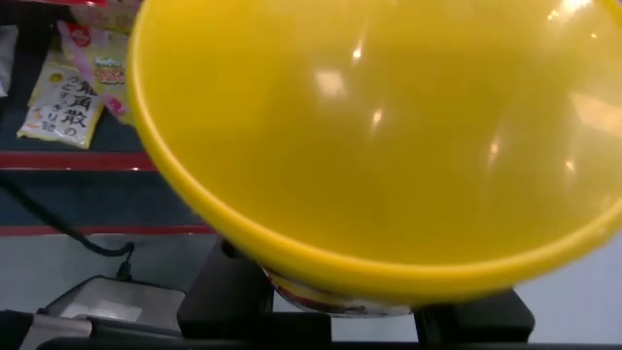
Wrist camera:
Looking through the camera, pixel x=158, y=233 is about 1064 millimeters away.
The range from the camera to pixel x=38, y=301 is 981 millimeters.
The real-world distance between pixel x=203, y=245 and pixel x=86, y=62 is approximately 703 millimeters.
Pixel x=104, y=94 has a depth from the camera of 606 millimeters.
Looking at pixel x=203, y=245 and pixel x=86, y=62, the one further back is pixel x=203, y=245.
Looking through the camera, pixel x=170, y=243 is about 1088 millimeters away.
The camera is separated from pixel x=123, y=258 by 1047 millimeters.
